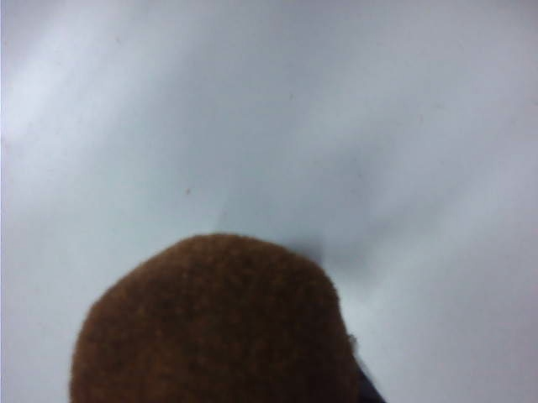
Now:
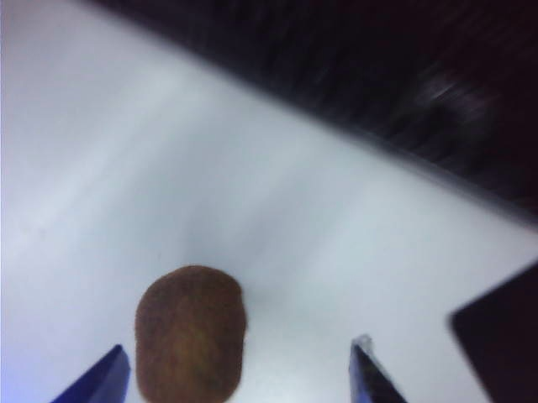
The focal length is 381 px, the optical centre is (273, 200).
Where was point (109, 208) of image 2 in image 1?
[100, 112]
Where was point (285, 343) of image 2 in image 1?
[379, 333]
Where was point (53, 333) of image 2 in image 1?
[43, 295]
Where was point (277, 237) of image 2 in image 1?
[379, 168]
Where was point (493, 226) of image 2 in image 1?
out of view
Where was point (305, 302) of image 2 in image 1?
[417, 276]
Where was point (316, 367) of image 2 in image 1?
[425, 369]
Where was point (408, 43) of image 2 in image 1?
out of view
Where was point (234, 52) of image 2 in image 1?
out of view
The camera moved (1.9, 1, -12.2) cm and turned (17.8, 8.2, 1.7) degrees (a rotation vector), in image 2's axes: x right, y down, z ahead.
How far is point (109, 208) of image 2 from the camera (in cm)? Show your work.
Same point in image 1: (100, 112)
Lens distortion: small
Corrected for the turn = (100, 112) rotated by (-17.8, -8.2, -1.7) degrees = (33, 236)
Parallax in x = 33 - 109 = -76 px
Pixels from centre = 33 - 273 = -240 px
Depth = (focal length · move right - pixels from centre · move ahead) / parallax = (381 · 1.9 - (-240) · (-12.2)) / (-76) = (723.9 - 2928) / (-76) = -2204.1 / (-76) = 29.0 cm
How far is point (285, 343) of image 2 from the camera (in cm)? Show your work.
Same point in image 1: (379, 333)
Lens distortion: small
Corrected for the turn = (379, 333) rotated by (-17.8, -8.2, -1.7) degrees = (341, 477)
Parallax in y = 477 - 343 = 134 px
Pixels from centre = 477 - 200 = 277 px
Depth = (focal length · move down - pixels from centre · move ahead) / parallax = (381 · 1 - 277 · (-12.2)) / 134 = (381 - (-3379.4)) / 134 = 3760.4 / 134 = 28.1 cm
